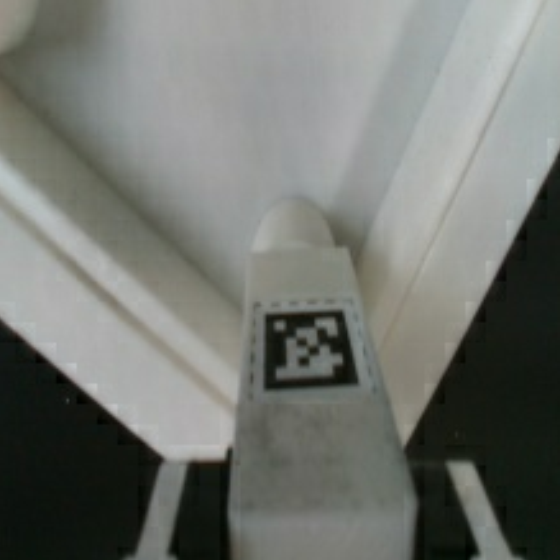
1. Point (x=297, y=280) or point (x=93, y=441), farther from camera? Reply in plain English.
Of point (x=297, y=280) and point (x=93, y=441), the one farther from the camera is point (x=93, y=441).
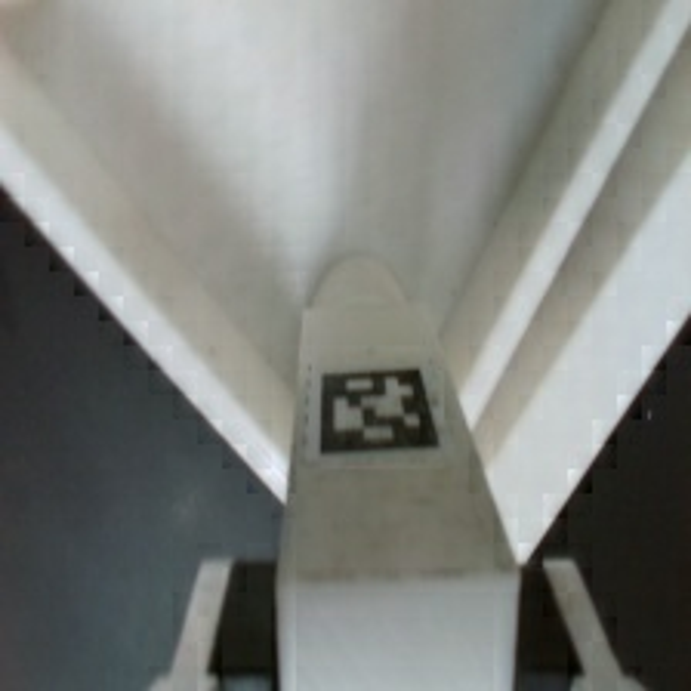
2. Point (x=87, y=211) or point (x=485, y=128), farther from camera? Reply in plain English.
Of point (x=87, y=211) and point (x=485, y=128), the one farther from the camera is point (x=485, y=128).
